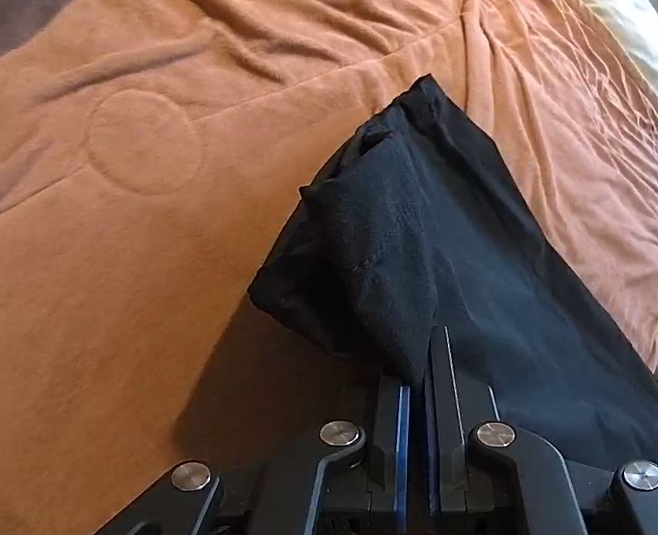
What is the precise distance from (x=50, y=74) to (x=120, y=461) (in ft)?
0.50

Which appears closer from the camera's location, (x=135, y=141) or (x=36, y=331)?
(x=36, y=331)

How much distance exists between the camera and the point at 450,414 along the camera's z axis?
90mm

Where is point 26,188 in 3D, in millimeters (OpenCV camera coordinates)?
(-114, -25, 150)

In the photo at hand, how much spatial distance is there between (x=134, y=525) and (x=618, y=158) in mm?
573

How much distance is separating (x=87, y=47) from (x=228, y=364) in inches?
5.98

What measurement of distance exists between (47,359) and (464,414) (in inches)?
5.05

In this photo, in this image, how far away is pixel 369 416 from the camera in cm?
9.3

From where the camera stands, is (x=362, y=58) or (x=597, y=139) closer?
(x=362, y=58)

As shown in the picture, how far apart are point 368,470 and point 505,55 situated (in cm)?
42.5

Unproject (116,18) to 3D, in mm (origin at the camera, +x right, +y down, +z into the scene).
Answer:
(-110, -116, 194)

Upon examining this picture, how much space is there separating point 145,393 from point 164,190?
3.17 inches

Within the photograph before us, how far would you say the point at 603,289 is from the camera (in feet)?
1.16

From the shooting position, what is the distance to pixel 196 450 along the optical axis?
0.15 metres

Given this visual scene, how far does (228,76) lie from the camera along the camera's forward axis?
225 millimetres

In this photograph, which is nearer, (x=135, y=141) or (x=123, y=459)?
(x=123, y=459)

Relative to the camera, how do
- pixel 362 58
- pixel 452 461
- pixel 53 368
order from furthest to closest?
1. pixel 362 58
2. pixel 53 368
3. pixel 452 461

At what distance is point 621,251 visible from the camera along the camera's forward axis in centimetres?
39.0

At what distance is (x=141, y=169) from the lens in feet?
0.59

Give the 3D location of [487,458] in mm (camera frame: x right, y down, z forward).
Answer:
(26, 33, 73)

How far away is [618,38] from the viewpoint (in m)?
0.65

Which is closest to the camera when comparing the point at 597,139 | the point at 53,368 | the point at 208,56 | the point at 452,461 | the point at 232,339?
the point at 452,461

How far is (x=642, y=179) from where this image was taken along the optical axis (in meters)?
0.53
